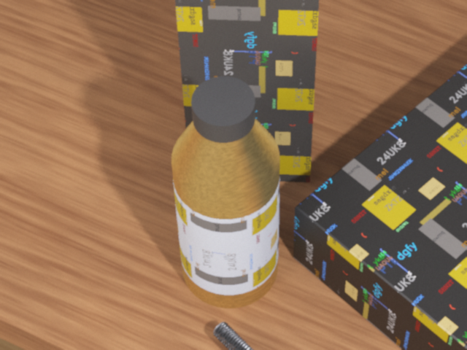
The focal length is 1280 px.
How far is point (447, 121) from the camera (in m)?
0.715
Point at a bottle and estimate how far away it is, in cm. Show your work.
Location: (227, 197)
Edges: (174, 192), (279, 192)
Apparent size = 279 − 174 = 105 px
Physical size ≈ 5.2 cm
Depth = focal length × physical size ÷ apparent size = 1280 × 5.2 ÷ 105 = 63.4 cm
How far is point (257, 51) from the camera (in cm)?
66.2
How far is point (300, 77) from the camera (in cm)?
67.7
